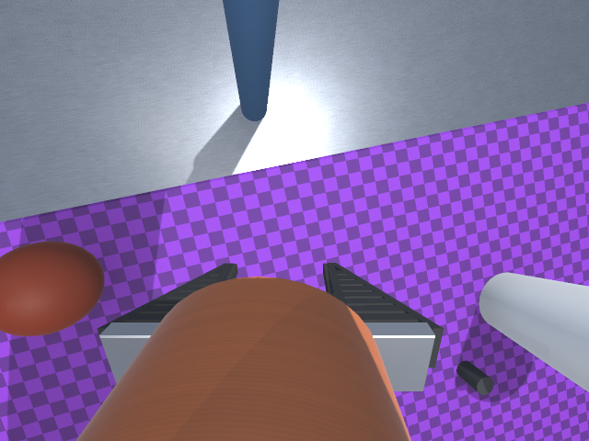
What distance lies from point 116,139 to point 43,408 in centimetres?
87.0

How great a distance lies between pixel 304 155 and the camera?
37.03 inches

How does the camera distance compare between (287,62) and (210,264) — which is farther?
(287,62)

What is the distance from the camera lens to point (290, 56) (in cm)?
90.5

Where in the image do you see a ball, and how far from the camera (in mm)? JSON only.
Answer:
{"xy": [47, 288], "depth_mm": 139}

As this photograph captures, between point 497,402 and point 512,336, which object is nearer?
point 512,336

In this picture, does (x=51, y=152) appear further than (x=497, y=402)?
Yes

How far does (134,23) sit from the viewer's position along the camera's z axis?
826mm

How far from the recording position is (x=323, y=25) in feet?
2.995

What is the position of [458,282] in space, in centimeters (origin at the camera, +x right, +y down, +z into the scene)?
(15.1, 5.7, 23.5)

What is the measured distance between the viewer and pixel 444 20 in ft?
3.206

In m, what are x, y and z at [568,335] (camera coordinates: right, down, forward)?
(0.177, 0.075, 0.165)

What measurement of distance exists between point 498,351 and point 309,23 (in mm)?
1066

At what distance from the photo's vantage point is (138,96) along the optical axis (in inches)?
33.27

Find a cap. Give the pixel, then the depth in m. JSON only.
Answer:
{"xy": [475, 378], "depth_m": 0.223}

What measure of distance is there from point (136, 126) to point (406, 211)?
0.937 metres

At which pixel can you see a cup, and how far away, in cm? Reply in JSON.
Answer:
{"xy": [542, 320], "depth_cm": 18.2}

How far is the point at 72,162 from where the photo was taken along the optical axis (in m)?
0.832

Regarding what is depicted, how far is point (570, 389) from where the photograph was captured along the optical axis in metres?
0.264

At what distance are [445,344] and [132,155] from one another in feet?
3.214
